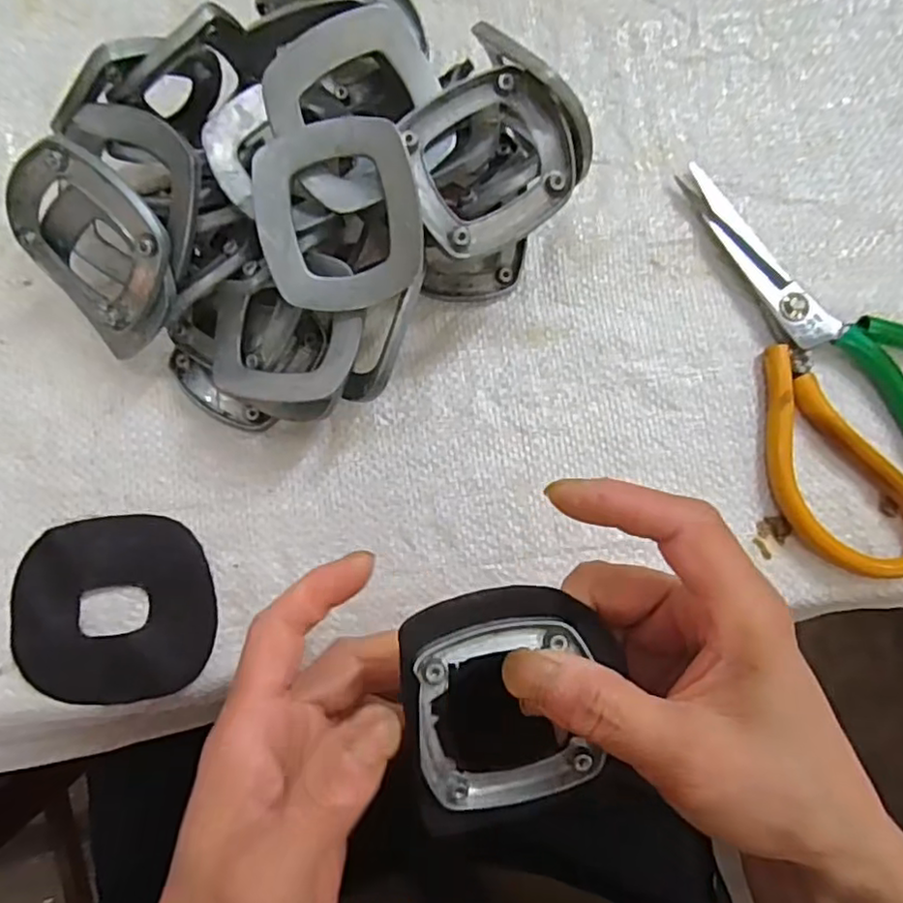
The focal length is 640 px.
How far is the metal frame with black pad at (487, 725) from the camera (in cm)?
20.1
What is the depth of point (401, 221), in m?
0.223
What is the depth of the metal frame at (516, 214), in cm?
23.1
